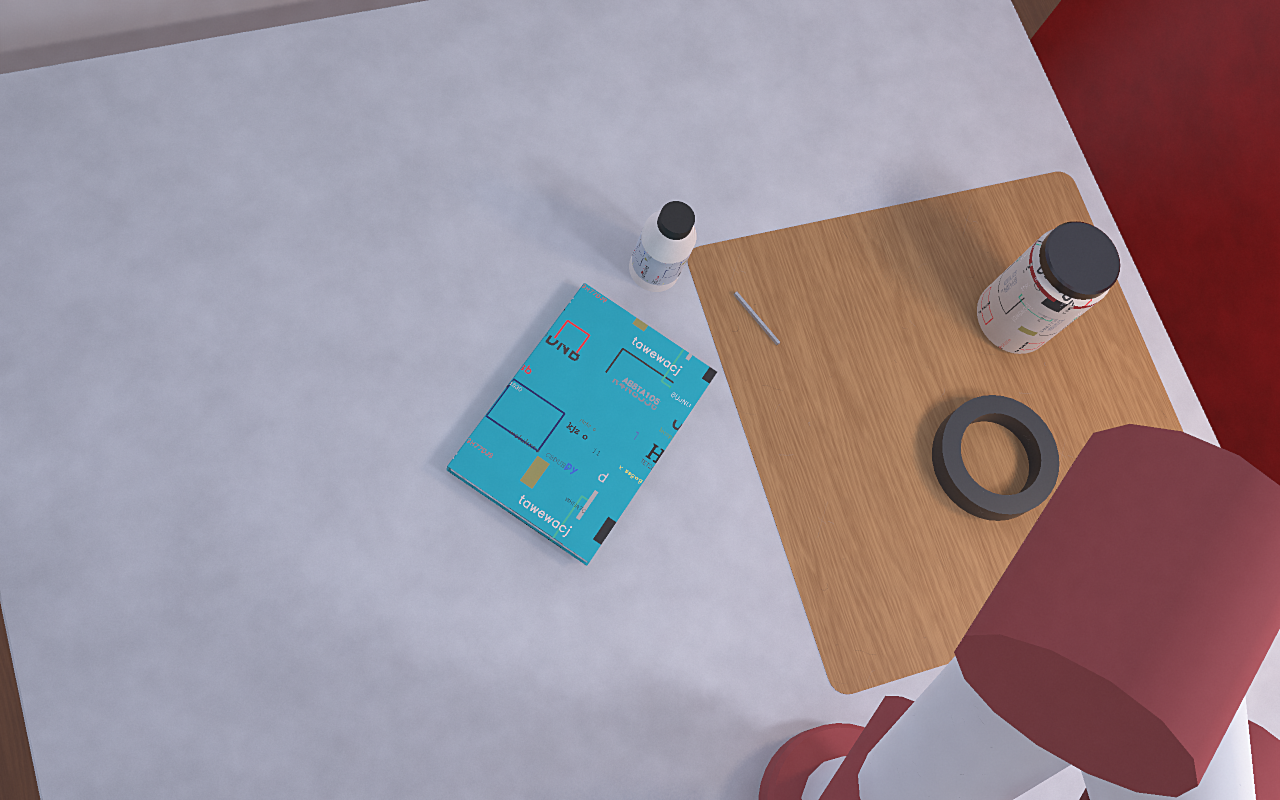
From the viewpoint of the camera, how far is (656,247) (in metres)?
1.115

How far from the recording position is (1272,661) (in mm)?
1177

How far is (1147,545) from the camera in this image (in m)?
0.477

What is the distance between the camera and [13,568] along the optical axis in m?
1.010

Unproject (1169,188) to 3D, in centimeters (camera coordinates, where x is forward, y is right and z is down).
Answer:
(160.7, 64.7, -25.9)

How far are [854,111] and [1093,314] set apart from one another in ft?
0.993

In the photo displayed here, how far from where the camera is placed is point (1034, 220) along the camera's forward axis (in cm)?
128.4

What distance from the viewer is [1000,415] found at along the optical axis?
3.889 ft

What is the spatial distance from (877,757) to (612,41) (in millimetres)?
738

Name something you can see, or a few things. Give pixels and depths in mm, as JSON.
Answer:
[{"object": "jar", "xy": [1048, 287], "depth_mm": 1118}]

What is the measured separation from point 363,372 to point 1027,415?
58.9 cm

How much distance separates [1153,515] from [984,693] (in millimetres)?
103

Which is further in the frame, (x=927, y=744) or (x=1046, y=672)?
(x=927, y=744)

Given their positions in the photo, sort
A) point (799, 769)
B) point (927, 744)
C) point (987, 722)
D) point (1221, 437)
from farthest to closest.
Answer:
point (1221, 437)
point (799, 769)
point (927, 744)
point (987, 722)

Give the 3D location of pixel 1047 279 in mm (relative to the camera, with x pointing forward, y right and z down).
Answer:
(1114, 345, -102)

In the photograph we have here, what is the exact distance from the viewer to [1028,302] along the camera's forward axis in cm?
114.7

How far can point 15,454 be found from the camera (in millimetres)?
1038

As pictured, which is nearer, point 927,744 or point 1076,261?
point 927,744
